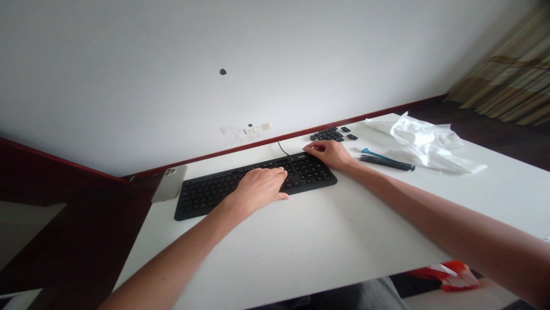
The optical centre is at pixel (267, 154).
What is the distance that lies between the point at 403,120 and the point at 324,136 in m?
0.235

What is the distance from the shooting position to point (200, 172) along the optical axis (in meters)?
0.445

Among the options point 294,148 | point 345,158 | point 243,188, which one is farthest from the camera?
point 294,148

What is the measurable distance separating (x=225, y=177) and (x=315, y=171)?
0.845 ft

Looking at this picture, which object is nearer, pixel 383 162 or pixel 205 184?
pixel 383 162

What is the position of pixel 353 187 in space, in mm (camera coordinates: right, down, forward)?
(196, 100, 305)

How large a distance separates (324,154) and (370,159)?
4.98 inches

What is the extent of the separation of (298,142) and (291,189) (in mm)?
228

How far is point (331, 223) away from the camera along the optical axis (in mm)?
268

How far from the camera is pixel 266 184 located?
0.250 metres

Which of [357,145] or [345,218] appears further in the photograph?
[357,145]

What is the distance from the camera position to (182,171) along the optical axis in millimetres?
480

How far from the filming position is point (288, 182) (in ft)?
1.115

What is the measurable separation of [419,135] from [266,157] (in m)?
0.441

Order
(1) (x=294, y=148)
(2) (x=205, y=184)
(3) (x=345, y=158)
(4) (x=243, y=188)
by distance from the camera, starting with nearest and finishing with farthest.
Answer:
(4) (x=243, y=188), (3) (x=345, y=158), (2) (x=205, y=184), (1) (x=294, y=148)

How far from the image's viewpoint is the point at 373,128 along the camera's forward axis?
17.40 inches

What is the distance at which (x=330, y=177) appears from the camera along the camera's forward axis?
0.338 meters

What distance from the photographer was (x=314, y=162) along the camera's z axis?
38.1 centimetres

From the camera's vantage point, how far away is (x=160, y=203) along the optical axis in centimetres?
39.2

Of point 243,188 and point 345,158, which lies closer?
point 243,188

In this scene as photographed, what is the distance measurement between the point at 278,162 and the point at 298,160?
61 millimetres

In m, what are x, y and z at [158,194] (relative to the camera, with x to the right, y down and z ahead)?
(-0.340, 0.167, 0.415)

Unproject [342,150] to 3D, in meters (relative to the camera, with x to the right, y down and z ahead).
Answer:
(0.188, -0.014, 0.333)
